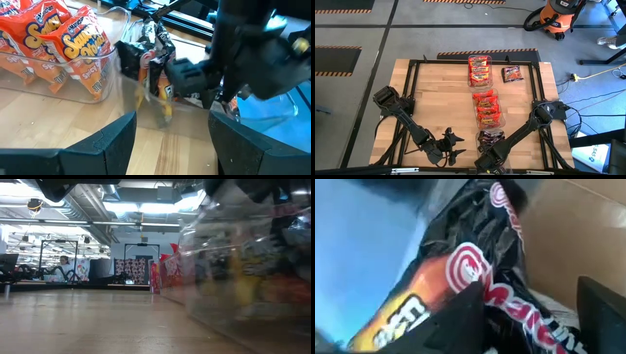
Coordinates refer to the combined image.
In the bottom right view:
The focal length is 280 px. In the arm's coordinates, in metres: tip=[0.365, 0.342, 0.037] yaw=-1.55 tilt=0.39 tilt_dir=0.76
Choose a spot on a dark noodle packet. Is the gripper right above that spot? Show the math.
Dark noodle packet: pixel (512, 334)
Spot straight below the gripper: (524, 298)
Offset right in the picture ≈ 0.000 m
Offset up in the picture ≈ -0.007 m
Picture right, in the arm's axes = (cos(yaw), sin(yaw)) = (cos(-1.55), sin(-1.55)) = (0.021, -1.000)
Picture up, in the arm's axes = (-sin(yaw), cos(yaw)) = (1.000, 0.021)
Move = offset right * picture right + offset up * picture up = 0.000 * (0.021, -1.000) + (-0.007) * (1.000, 0.021) = (-0.007, 0.000) m
Goal = tip + move = (0.365, 0.342) + (-0.007, 0.000) = (0.358, 0.342) m
Length of the move = sqrt((-0.007)^2 + 0.000^2) = 0.007 m
Lined up (within 0.02 m)? 0.007 < 0.02, so yes
